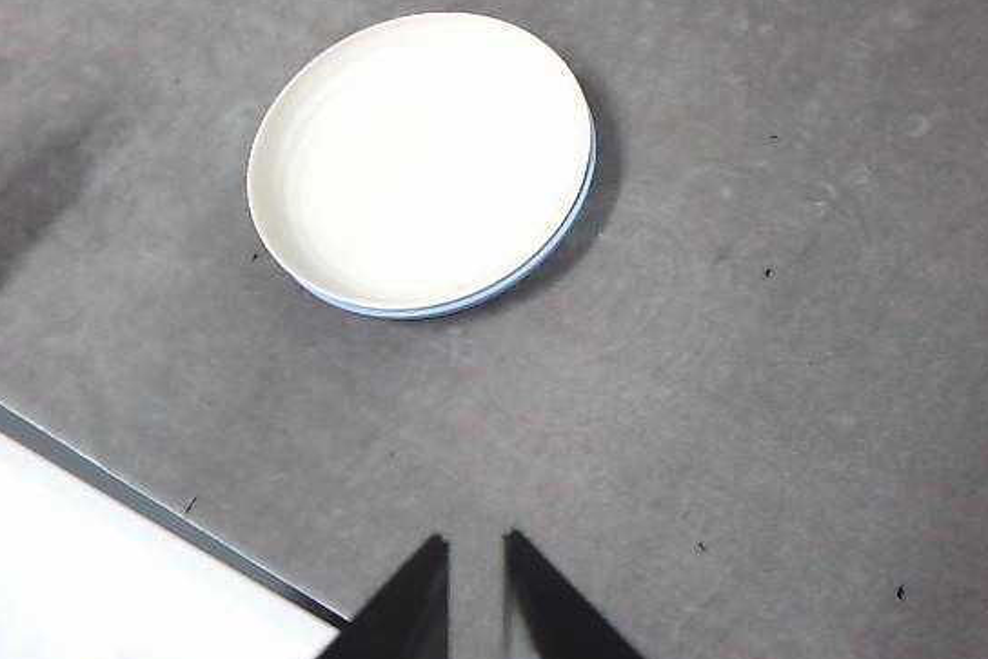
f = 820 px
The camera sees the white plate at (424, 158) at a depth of 0.498 meters.
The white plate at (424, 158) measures 0.199 meters across.
